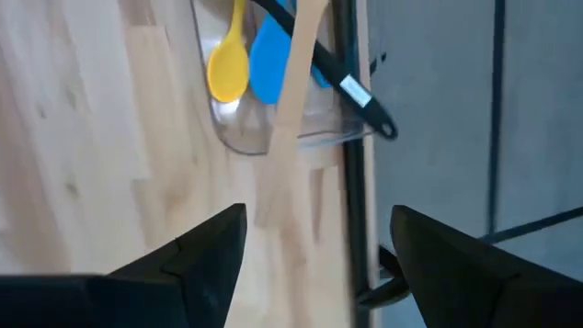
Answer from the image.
1. Find the depth of the blue silicone spoon @ (271, 66). (in centimetres)
30.9 centimetres
2. Depth check: is the wooden spoon @ (290, 96) in front of the spot at pixel (199, 77) from the camera's point of view? Write 1 for yes and 0 for no.
1
3. If you stretched a string from the yellow silicone spoon @ (227, 62) straight to the wooden spoon @ (290, 96), how long would it be? (in centimetres)
10.2 centimetres
4. Where along the depth axis is the yellow silicone spoon @ (227, 62), counting from the camera? (in centimetres)
30.5 centimetres
5. distance camera the spot at pixel (435, 265)
(in centimetres)
7.6 centimetres
